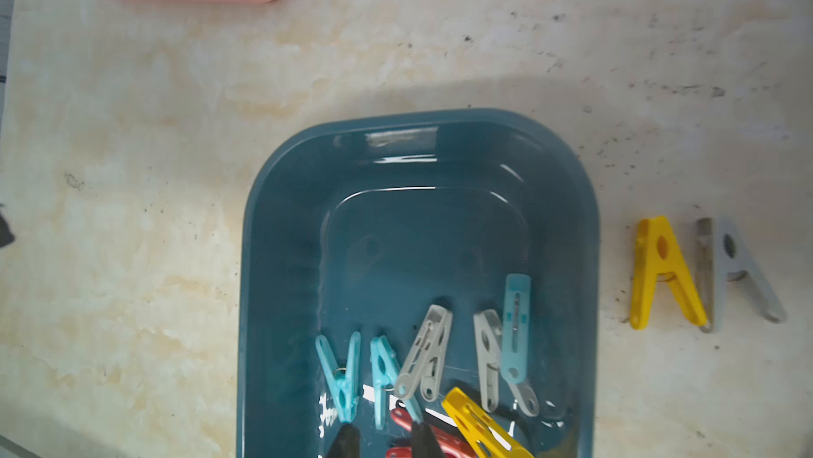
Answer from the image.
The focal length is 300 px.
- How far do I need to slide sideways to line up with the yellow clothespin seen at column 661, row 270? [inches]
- Roughly 5.5 inches to the right.
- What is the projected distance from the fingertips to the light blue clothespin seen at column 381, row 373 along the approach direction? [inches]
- 3.1 inches from the fingertips.
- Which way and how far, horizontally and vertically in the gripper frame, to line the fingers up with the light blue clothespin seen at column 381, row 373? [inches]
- Go 0.2 inches to the left and 2.5 inches down.
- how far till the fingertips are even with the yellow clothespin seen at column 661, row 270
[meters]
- 0.072 meters ahead.
